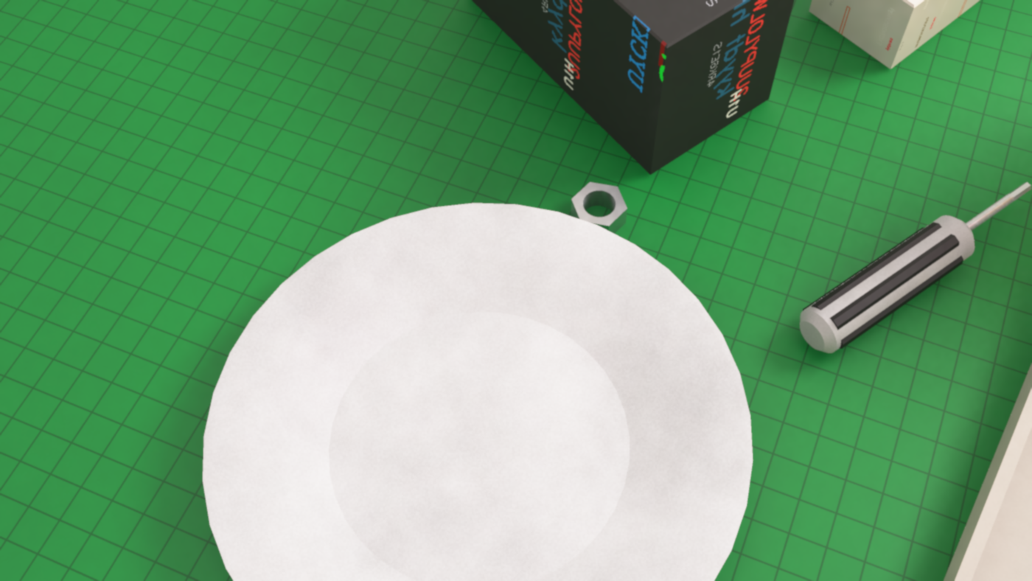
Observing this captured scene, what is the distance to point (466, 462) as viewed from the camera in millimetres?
389

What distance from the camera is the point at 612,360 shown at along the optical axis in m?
0.406

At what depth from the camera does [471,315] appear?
1.375 ft

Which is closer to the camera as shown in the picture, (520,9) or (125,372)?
(125,372)

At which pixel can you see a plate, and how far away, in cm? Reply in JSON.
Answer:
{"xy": [478, 412], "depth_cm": 39.8}

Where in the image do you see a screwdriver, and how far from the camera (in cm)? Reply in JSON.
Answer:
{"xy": [893, 279], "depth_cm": 40.5}

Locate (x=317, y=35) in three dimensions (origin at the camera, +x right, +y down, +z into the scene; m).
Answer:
(-0.089, -0.114, 0.501)

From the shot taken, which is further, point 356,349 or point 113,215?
point 113,215

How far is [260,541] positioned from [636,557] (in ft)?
0.403

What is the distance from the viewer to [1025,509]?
0.376 m

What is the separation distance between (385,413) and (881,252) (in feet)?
0.659

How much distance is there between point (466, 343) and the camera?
413mm

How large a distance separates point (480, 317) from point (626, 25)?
0.394 feet

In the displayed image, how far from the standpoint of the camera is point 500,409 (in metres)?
0.399

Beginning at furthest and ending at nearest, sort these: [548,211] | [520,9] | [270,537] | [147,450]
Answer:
[520,9]
[548,211]
[147,450]
[270,537]

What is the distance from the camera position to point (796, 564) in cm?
37.1

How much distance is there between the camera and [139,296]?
1.417 feet

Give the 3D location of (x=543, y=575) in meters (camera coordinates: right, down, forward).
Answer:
(0.009, 0.094, 0.367)

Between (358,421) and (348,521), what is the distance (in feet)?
0.122
